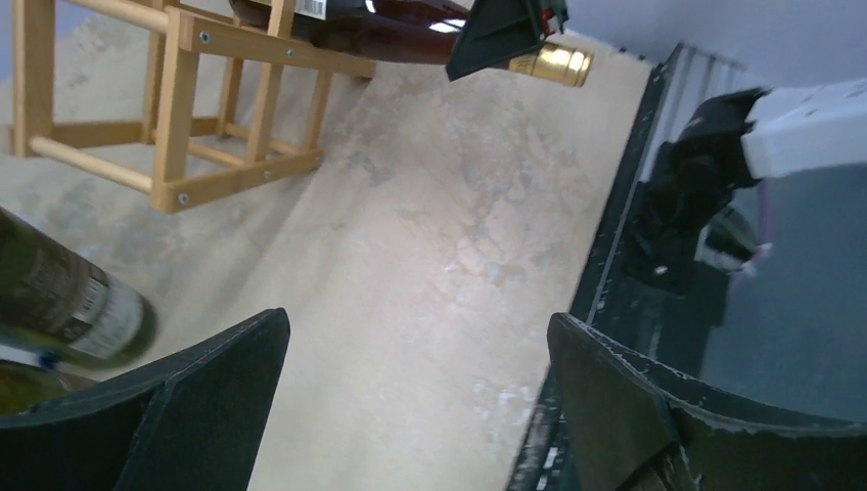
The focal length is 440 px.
1. Which way should the camera pan to push the wine bottle located at column 74, row 312 further from the centre of the view, left or right?
A: right
B: left
A
2. Which side edge, right or left, could the wine bottle located at column 74, row 312 reach only after the longer sideways trip?
A: right
B: left
A
